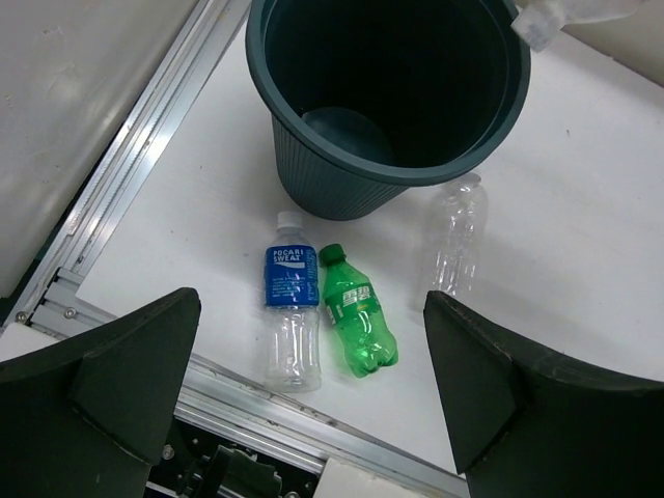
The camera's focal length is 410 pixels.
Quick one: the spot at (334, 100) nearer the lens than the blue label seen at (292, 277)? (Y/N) N.
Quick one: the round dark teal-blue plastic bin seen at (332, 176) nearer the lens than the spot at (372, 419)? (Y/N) Y.
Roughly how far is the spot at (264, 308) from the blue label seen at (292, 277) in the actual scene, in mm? Approximately 72 millimetres.
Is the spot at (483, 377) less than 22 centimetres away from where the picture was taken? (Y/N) Y.
